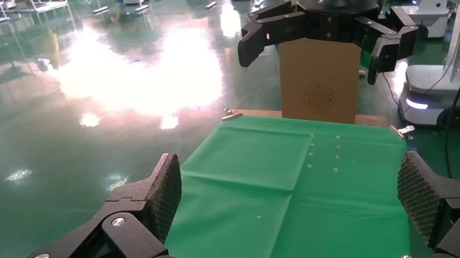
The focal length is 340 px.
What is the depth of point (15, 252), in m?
1.39
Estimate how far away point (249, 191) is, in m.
0.80
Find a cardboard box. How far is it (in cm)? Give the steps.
Pixel: (320, 62)
Opposite edges: (280, 77), (357, 83)
Size in pixels = √((357 - 280)² + (83 - 77)²) = 77 px
Physical size ≈ 35.2 cm
Distance from the camera = focal length × physical size / size in pixels = 340 × 35.2 / 77 = 155.4 cm
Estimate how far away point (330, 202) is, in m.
0.76
